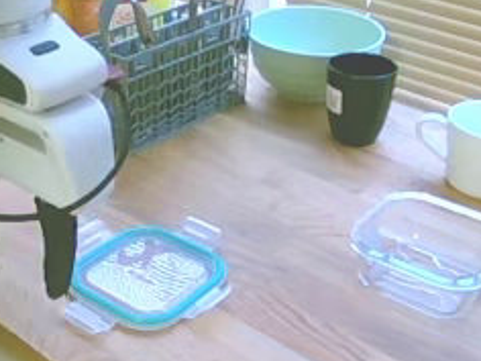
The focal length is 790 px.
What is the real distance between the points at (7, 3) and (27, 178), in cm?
12.6
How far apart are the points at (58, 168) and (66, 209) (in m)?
0.056
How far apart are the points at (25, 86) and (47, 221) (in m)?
0.122
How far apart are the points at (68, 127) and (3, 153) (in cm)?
8.5
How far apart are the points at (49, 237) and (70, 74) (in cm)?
13.9
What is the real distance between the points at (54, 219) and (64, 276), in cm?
6.9
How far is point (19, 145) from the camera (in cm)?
55.6
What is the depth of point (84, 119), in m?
0.522
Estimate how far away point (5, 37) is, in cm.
51.5
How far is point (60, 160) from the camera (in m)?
0.528
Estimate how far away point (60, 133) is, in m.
0.510
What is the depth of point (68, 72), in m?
0.511
